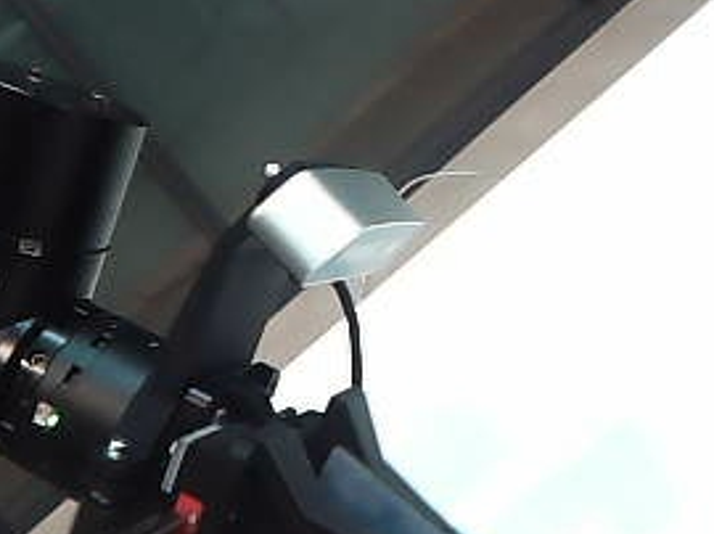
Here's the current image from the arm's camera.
How far off is point (159, 19) from whoever took this picture?
A) 2.81 m
B) 1.34 m
Answer: A) 2.81 m
Of point (212, 228) and point (712, 218), which one is farther from the camera?
A) point (712, 218)
B) point (212, 228)
Answer: B) point (212, 228)
Would you say point (546, 85) sits under 6.1 m away from the camera?
A) Yes
B) No
Answer: A) Yes
how far away is point (239, 25) from the camera in this shot
A) 10.07 m
B) 5.39 m
C) 2.88 m
Answer: C) 2.88 m
